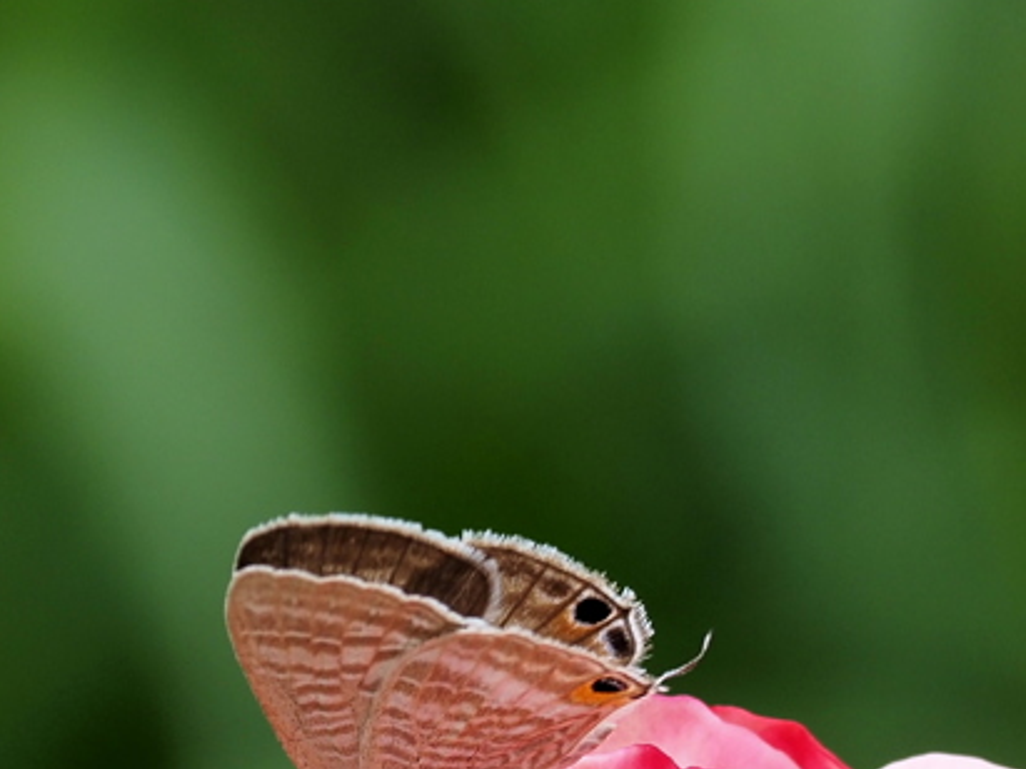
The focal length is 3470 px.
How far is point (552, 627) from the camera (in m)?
0.223
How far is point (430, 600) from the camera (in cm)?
22.5
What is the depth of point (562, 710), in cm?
22.0
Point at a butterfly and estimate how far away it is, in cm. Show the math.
Pixel: (425, 665)
Edges: (230, 640), (665, 680)
Size in pixels = sqrt((665 - 230)^2 + (680 - 640)^2) = 437 px
Physical size ≈ 2.9 cm
Distance from the camera = focal length * physical size / size in pixels = 3470 * 2.9 / 437 = 23.0 cm
